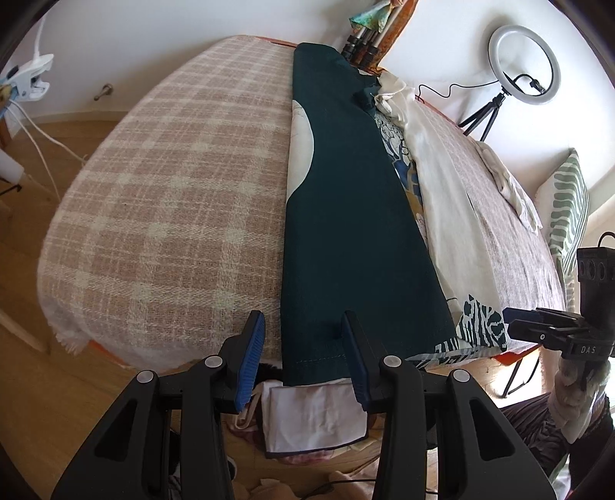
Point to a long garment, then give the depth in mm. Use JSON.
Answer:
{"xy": [345, 215], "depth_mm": 161}

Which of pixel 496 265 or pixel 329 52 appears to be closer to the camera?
pixel 496 265

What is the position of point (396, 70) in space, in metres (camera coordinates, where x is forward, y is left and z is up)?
(0.443, -0.244, 0.484)

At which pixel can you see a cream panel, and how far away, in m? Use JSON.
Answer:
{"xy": [441, 199], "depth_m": 0.226}

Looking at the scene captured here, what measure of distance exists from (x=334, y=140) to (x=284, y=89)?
0.117m

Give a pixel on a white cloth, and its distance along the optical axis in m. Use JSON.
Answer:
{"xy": [314, 419], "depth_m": 0.380}

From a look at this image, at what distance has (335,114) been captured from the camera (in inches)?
8.89

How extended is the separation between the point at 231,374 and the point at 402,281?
12.3 cm

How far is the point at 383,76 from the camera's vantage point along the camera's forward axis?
35.0 cm

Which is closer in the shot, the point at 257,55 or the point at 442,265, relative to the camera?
the point at 442,265

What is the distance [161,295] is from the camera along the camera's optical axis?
10.9 centimetres

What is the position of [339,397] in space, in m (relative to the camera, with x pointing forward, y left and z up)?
(0.413, -0.073, -0.290)

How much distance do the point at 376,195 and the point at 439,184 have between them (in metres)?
0.124

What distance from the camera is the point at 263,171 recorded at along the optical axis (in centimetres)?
16.6

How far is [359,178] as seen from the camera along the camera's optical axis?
185 mm

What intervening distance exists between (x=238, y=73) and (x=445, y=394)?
361 mm

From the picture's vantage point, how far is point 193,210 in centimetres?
13.6

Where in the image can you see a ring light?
[524, 65]

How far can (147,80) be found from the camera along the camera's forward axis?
445 mm

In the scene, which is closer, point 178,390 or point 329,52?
point 178,390

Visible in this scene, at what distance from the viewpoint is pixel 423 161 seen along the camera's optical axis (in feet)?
0.824
